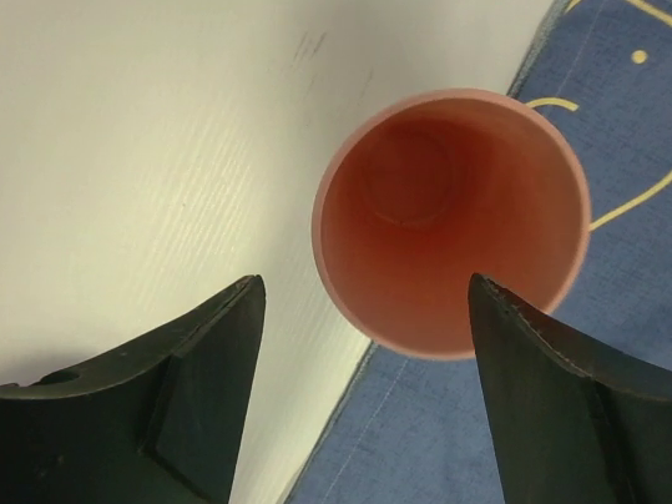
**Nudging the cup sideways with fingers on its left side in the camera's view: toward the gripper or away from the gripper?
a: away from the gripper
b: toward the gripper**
a

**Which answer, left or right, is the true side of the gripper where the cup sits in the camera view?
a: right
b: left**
a

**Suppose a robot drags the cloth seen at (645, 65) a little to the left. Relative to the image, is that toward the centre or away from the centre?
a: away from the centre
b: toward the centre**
b

